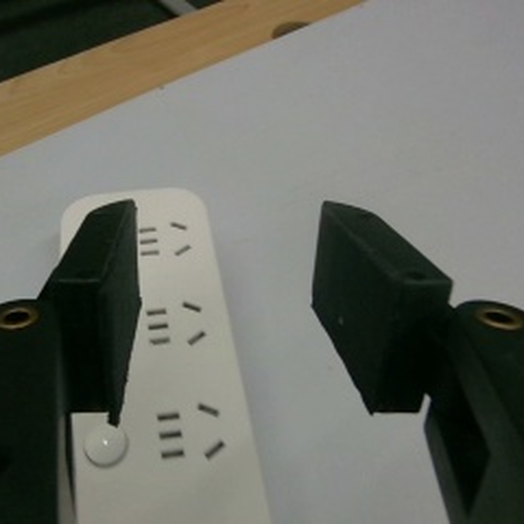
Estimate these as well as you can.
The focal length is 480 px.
**Question:** what is distance of the strip at pixel (169, 361) to the camera
[metres]
**Answer:** 0.183

**Question:** What's the minimum gripper opening that fits around the round white button at pixel (105, 448)? [metres]
**Answer:** 0.015

